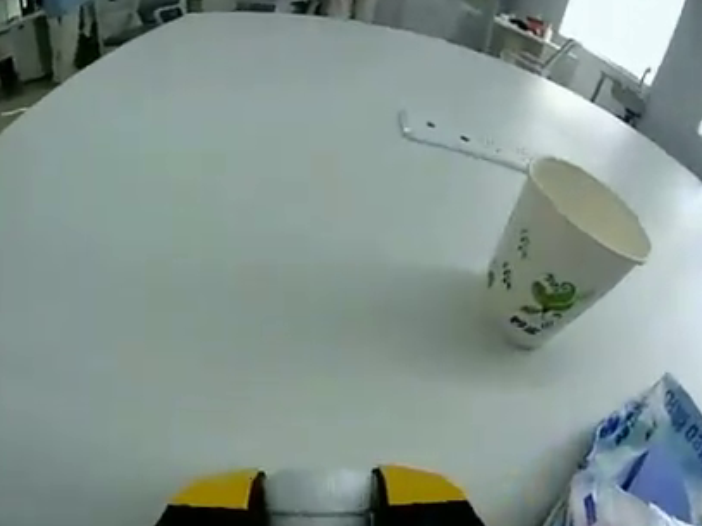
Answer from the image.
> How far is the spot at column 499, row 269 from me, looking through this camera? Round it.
0.16 m
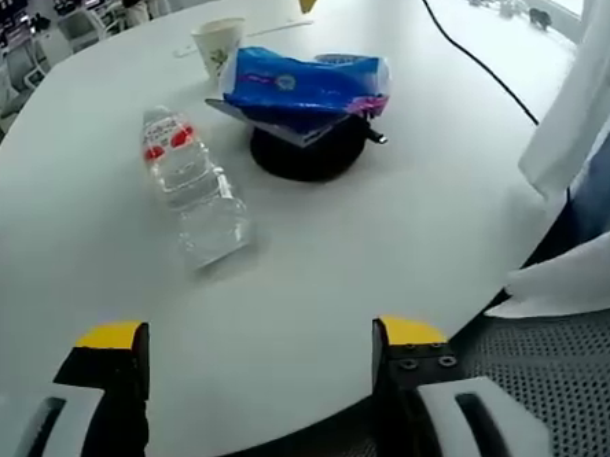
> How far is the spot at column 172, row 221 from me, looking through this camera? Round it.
0.22 m
